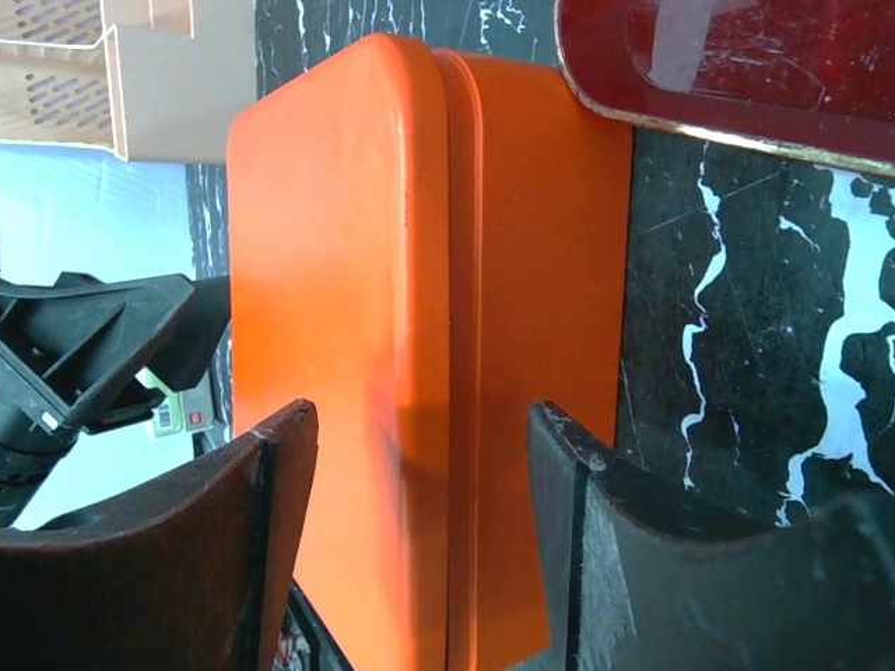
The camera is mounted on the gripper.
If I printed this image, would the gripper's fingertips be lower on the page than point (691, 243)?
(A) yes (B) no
A
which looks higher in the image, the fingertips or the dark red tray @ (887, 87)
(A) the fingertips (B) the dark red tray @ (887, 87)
B
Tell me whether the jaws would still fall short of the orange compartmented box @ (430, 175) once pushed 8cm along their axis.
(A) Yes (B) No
B
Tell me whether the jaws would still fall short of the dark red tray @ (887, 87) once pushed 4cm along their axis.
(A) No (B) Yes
A
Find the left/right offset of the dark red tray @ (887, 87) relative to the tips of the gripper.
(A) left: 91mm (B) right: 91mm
B
